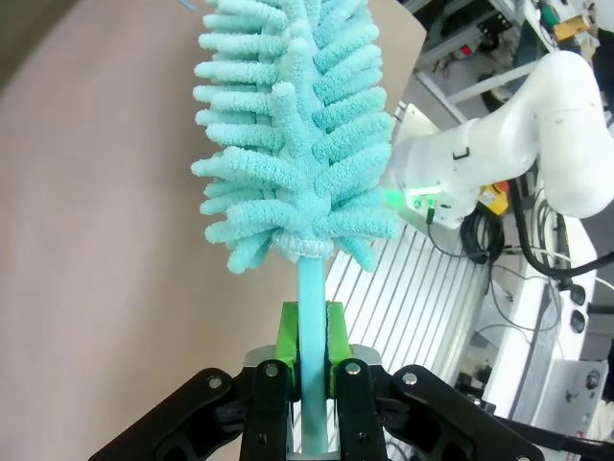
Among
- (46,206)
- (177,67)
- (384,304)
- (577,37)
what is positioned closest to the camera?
(46,206)

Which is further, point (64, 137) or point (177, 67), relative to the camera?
point (177, 67)

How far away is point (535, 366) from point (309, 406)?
34.39 inches

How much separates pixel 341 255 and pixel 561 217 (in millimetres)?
680

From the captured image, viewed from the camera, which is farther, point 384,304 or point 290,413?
point 384,304

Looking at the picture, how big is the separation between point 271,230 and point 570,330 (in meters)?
1.138

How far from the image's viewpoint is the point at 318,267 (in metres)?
0.117

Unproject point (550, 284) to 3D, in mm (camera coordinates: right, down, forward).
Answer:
(627, 126, 748)

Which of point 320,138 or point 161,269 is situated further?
point 161,269

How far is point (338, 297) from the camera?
585 mm

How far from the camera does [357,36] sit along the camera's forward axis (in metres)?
0.111

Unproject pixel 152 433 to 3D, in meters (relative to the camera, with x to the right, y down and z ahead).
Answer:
(-0.042, 0.052, 0.076)

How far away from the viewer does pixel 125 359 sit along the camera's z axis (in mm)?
311

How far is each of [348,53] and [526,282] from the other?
0.785 meters

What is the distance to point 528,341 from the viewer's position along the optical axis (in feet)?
2.287

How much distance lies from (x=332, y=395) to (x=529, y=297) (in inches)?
30.96

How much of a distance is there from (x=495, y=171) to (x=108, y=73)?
1.819 ft

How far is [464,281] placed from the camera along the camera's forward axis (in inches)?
29.18

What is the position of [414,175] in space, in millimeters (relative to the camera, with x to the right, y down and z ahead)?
(195, -111, 613)

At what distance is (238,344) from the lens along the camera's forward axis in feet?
1.208

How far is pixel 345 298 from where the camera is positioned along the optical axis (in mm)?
592

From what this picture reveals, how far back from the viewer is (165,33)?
13.37 inches

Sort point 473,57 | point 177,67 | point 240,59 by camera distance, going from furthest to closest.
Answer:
point 473,57
point 177,67
point 240,59
